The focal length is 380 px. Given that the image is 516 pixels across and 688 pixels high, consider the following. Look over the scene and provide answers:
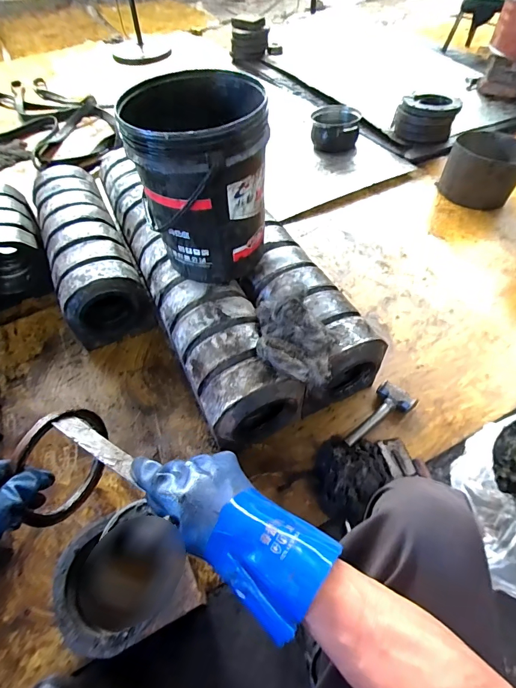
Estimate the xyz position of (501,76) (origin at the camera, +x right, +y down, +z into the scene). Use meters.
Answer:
(1.371, -1.507, 2.124)

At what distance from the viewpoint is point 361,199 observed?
5.380 feet

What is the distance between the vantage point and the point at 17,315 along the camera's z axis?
49.10 inches

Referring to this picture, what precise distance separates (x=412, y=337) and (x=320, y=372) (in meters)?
0.493

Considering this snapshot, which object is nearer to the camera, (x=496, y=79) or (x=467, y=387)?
(x=467, y=387)

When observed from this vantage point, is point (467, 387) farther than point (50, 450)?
Yes

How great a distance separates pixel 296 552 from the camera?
0.349m

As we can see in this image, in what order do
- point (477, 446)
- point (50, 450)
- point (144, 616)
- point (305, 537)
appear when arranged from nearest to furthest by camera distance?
1. point (305, 537)
2. point (144, 616)
3. point (477, 446)
4. point (50, 450)

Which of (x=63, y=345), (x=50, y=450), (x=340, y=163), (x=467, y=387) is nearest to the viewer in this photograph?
(x=50, y=450)

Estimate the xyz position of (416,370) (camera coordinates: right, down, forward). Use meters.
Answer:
(0.454, 0.075, 1.083)

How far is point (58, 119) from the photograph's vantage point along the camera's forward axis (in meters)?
2.149

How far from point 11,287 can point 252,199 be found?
0.919m

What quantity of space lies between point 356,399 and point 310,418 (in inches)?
5.64

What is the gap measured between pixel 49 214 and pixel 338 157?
4.343ft

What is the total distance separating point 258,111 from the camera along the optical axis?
69.9cm

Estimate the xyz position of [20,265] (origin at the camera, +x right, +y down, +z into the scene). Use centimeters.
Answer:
(-77.7, -25.7, 123.7)

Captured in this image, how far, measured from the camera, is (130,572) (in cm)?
71.8

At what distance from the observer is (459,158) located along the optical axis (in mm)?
1488

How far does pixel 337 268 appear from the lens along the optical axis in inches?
52.71

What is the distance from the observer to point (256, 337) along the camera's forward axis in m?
0.870

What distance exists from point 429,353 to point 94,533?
38.23 inches

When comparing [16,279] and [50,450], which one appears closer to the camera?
[50,450]

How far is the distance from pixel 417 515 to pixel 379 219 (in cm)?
141.6
